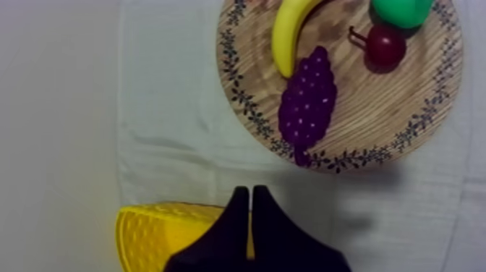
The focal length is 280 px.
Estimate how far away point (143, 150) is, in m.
0.48
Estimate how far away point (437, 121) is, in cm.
27.4
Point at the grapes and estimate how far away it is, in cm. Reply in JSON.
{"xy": [307, 105], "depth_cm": 29.2}
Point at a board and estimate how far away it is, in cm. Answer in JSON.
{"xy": [405, 94], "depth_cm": 29.5}
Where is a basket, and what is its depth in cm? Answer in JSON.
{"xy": [155, 231], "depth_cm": 46.0}
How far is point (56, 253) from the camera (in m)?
0.40
